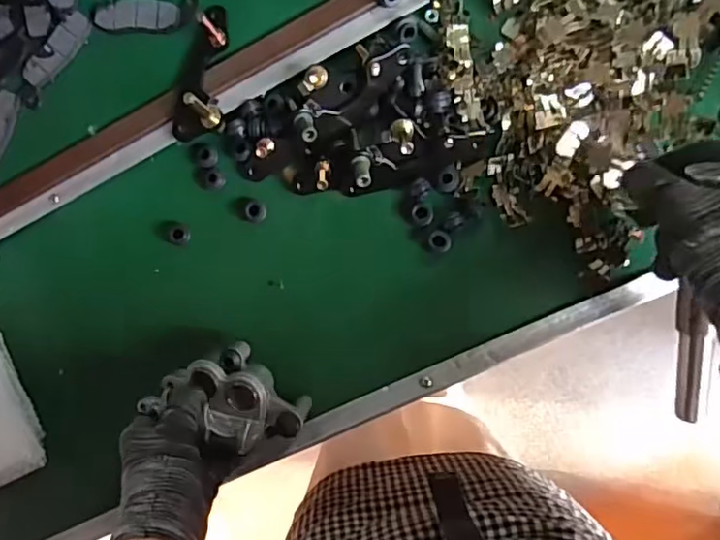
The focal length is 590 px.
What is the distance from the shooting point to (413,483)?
24.99 inches

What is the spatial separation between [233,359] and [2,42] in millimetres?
351

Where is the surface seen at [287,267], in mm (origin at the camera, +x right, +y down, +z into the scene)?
(-60, -2, 475)

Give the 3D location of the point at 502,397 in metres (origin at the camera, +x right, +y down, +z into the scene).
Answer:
(0.274, 0.249, 1.190)

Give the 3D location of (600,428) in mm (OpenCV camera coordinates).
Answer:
(450, 300, 1174)

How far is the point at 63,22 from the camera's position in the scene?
0.48 m

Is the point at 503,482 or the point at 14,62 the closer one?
the point at 14,62

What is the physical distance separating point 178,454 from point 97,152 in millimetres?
265

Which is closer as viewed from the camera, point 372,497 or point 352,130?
point 352,130

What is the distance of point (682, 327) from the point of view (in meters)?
0.41

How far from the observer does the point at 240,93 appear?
46.6cm

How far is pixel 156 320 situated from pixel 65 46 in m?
0.25

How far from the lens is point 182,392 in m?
0.42

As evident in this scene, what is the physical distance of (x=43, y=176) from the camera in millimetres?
484

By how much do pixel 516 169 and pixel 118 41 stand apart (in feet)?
1.11

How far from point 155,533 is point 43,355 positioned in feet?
0.74

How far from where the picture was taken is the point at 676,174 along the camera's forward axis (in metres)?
0.37

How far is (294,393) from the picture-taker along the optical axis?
0.47m

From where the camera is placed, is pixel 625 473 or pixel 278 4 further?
pixel 625 473

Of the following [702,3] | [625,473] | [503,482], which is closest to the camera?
[702,3]

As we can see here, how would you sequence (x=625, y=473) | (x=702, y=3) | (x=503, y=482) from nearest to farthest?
(x=702, y=3) → (x=503, y=482) → (x=625, y=473)

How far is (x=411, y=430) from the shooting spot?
0.96 metres

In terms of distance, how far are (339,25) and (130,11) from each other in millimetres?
177
